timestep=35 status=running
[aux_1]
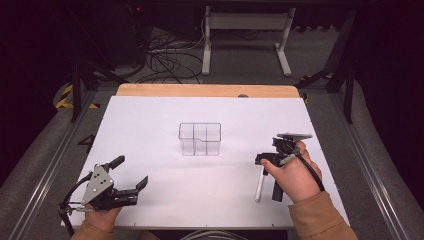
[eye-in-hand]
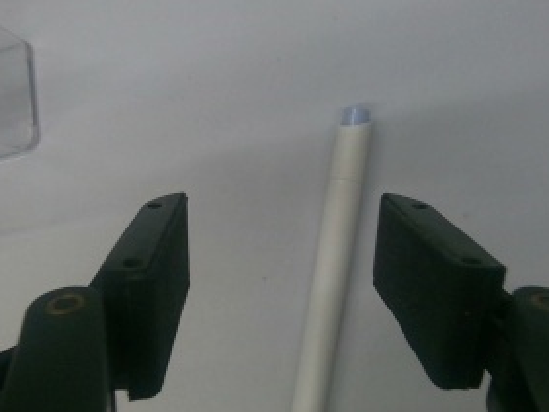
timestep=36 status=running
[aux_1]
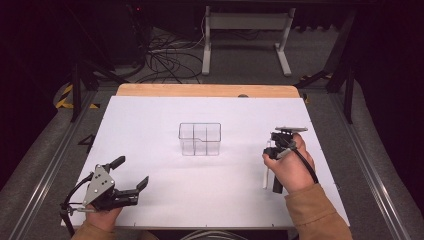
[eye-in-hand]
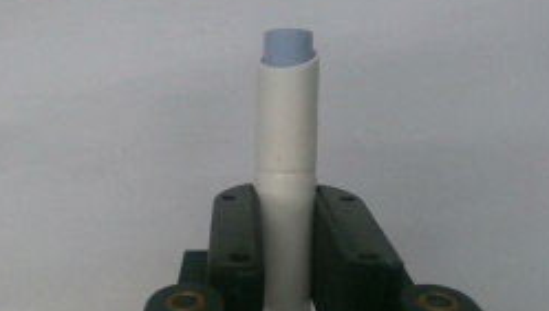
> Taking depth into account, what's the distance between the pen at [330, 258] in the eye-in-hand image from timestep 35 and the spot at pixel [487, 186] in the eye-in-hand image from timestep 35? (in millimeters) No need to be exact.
Close to 61 millimeters.
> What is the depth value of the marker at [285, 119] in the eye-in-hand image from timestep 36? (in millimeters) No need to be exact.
93 millimeters or so.
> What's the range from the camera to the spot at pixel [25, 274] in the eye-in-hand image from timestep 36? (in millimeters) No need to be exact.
About 171 millimeters.
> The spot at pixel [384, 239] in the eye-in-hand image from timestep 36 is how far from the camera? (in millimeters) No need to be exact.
81 millimeters from the camera.
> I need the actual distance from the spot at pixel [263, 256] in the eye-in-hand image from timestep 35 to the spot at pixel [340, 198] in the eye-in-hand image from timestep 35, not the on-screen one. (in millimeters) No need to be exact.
Close to 39 millimeters.
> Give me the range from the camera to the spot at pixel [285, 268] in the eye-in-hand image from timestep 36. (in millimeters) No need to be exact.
Approximately 95 millimeters.
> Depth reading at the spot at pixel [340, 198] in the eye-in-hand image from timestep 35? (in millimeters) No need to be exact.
The camera is 163 millimeters from the spot at pixel [340, 198] in the eye-in-hand image from timestep 35.
